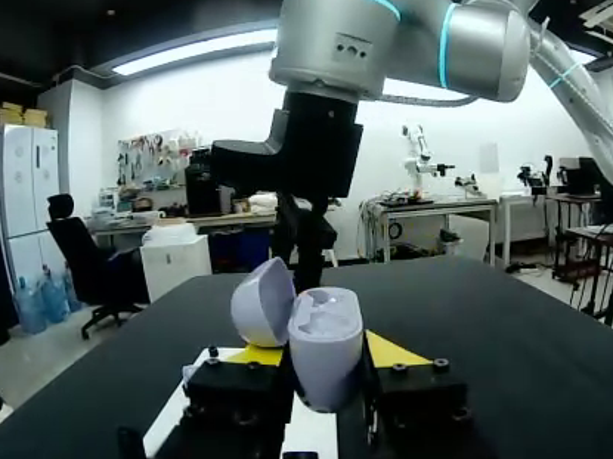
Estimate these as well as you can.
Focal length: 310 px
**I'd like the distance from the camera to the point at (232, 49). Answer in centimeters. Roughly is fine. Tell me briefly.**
About 295 centimeters from the camera.

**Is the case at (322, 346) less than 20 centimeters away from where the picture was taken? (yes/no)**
yes

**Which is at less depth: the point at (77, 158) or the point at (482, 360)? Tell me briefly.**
The closer one is the point at (482, 360).

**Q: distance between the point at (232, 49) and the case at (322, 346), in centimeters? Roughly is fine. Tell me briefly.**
Somewhere around 359 centimeters.

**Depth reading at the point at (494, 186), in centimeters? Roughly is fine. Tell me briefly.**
Depth: 240 centimeters.

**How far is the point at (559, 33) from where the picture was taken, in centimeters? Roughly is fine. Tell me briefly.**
Somewhere near 227 centimeters.

